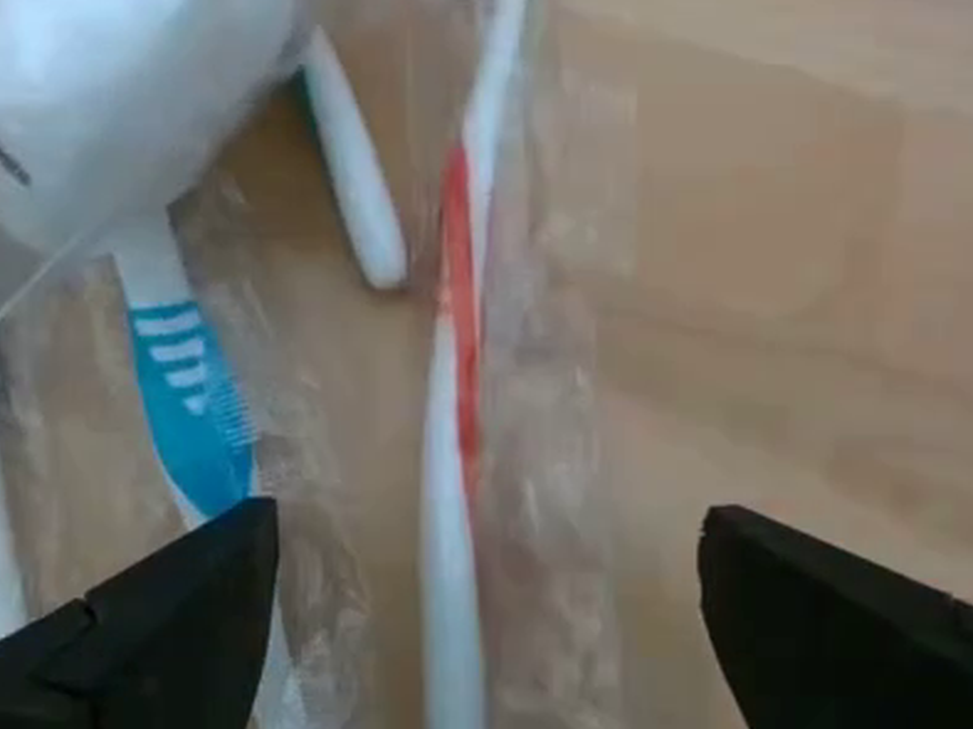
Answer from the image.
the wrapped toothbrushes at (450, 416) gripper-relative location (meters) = 0.004 left, 0.011 up and 0.014 forward
